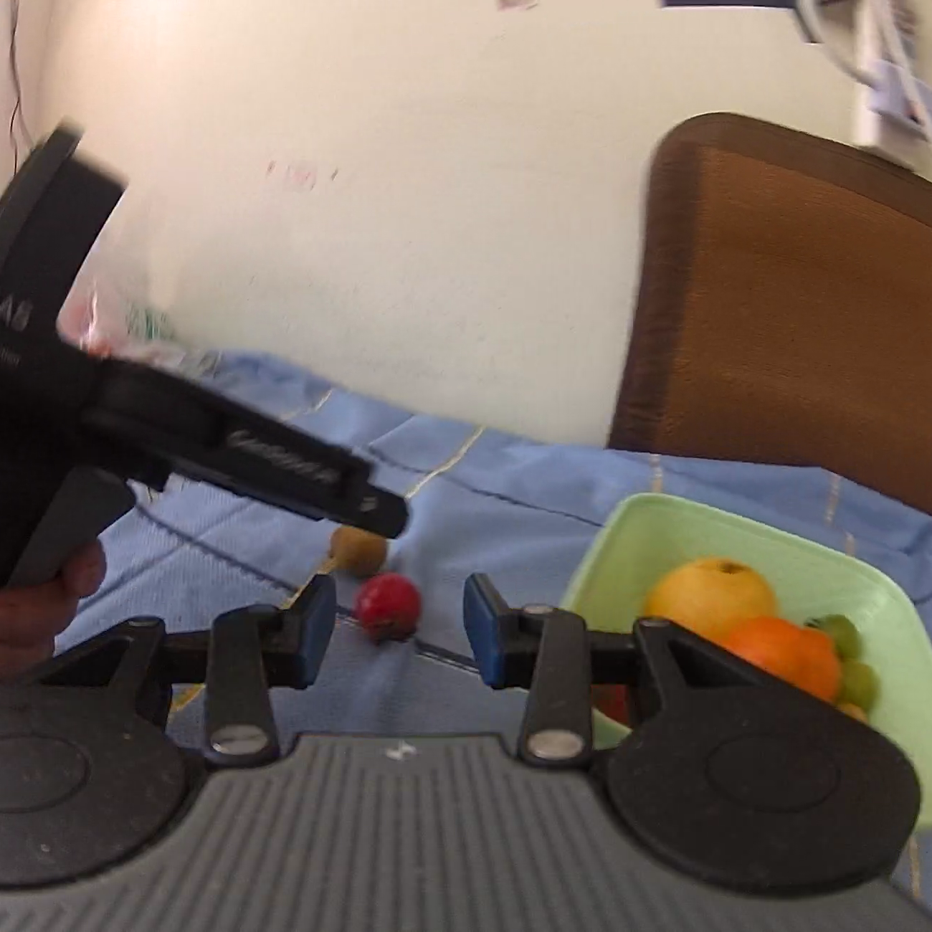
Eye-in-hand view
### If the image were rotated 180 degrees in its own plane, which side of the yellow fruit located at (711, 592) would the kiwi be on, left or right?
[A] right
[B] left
[A] right

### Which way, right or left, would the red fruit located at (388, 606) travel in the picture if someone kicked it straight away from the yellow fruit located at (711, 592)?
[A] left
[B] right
[A] left

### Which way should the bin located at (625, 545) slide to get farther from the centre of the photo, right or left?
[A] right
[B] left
[A] right

